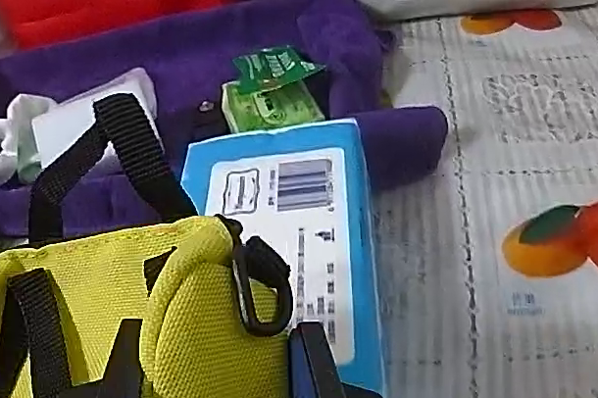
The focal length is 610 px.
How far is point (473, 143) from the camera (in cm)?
34.1
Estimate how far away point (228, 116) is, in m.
0.391
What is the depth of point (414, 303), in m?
0.272
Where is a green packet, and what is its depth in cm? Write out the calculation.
Location: (276, 108)
Edges: (221, 107), (318, 105)
Span in pixels = √((318 − 221)² + (107 − 105)²) = 97 px
Actual span ≈ 6.4 cm
Depth = focal length × actual span / span in pixels = 610 × 6.4 / 97 = 40.2 cm
